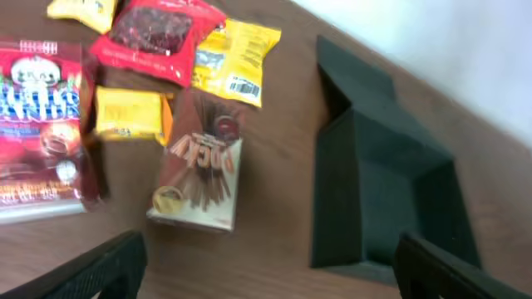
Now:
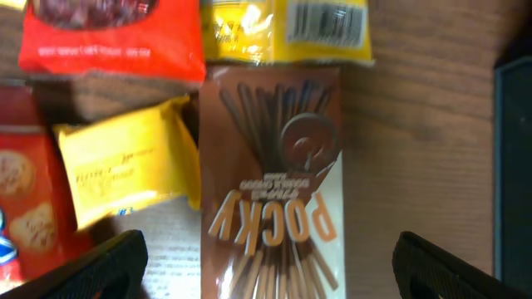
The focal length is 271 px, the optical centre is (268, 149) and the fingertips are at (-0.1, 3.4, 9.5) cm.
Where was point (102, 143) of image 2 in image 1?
[124, 97]
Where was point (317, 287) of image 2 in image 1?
[220, 193]
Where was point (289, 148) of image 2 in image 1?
[219, 126]
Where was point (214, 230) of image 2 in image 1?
[173, 149]
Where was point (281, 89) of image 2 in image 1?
[219, 104]
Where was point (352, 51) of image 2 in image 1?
[253, 101]
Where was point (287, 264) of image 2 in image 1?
[207, 177]
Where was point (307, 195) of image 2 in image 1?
[223, 149]
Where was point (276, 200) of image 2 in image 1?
[207, 146]
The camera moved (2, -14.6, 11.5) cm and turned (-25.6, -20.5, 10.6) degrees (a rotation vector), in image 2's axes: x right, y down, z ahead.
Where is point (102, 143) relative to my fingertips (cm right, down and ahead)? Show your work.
Match in image 1: (124, 97)
Lens distortion: small
Corrected for the turn = (124, 97) rotated by (25.6, 20.5, -10.6) degrees = (200, -11)
Disparity in y = -11 - 143 = -154 px
Pixels from centre = -11 - 149 = -160 px
Depth = (focal length * move down - pixels from centre * move ahead) / disparity = (271 * (-14.6) - (-160) * 11.5) / (-154) = (-3956.6 - (-1840)) / (-154) = -2116.6 / (-154) = 13.7 cm
Right of the camera = (x - centre x) * depth / focal length = (102 - 268) * 13.7 / 271 = -8.4 cm
Down from the camera = (y - centre y) * depth / focal length = (143 - 149) * 13.7 / 271 = -0.3 cm
Offset = (right, down, depth) - fingertips = (-8.4, -0.3, 13.7) - (-0.1, 3.4, 9.5) = (-8.3, -3.7, 4.2) cm
Is that point where the fingertips would close? no
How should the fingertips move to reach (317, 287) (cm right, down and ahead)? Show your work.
Match in image 1: (220, 193)
Lens distortion: small
Corrected for the turn = (220, 193) rotated by (25.6, 20.5, -10.6) degrees = (317, 68)
Disparity in y = 68 - 287 = -219 px
Pixels from centre = 68 - 149 = -81 px
Depth = (focal length * move down - pixels from centre * move ahead) / disparity = (271 * (-14.6) - (-81) * 11.5) / (-219) = (-3956.6 - (-931.5)) / (-219) = -3025.1 / (-219) = 13.8 cm
Right of the camera = (x - centre x) * depth / focal length = (317 - 268) * 13.8 / 271 = 2.5 cm
Down from the camera = (y - centre y) * depth / focal length = (287 - 149) * 13.8 / 271 = 7.0 cm
Offset = (right, down, depth) - fingertips = (2.5, 7.0, 13.8) - (-0.1, 3.4, 9.5) = (2.6, 3.6, 4.3) cm
Is that point where the fingertips would close? no
